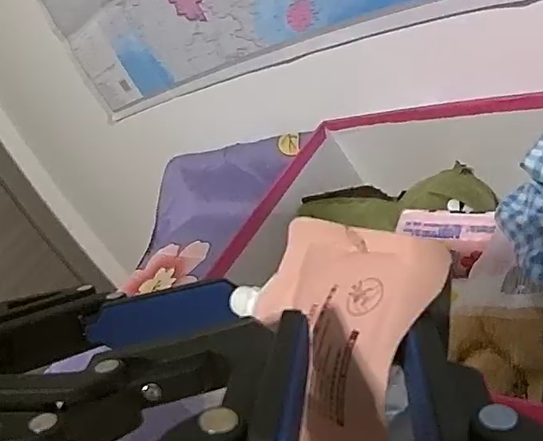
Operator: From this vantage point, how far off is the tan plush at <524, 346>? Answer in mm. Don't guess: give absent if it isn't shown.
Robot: 176 millimetres from the camera.
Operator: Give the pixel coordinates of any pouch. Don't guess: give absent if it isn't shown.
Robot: <356, 318>
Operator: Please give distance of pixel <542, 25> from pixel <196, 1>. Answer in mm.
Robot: roughly 341 millimetres
